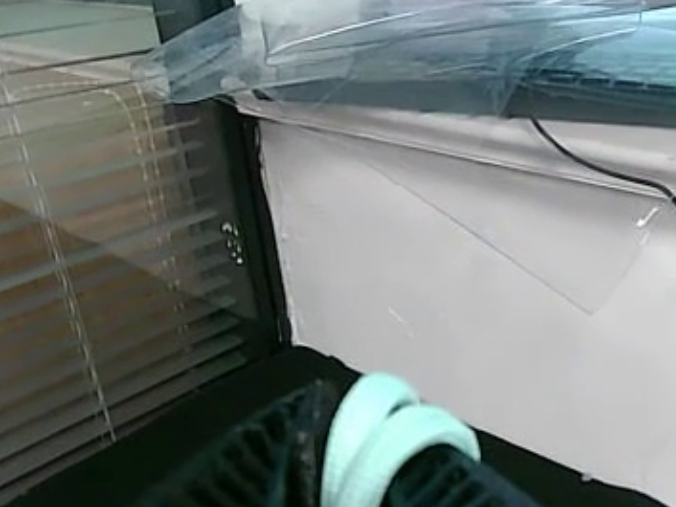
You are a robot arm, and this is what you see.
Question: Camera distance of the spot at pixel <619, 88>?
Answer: About 0.512 meters.

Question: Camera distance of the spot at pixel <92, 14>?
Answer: About 0.667 meters.

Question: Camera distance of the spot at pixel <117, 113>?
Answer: About 0.702 meters.

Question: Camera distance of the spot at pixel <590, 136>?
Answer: About 0.521 meters.

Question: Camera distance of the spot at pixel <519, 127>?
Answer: About 0.556 meters.

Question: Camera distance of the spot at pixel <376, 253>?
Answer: About 0.695 meters.

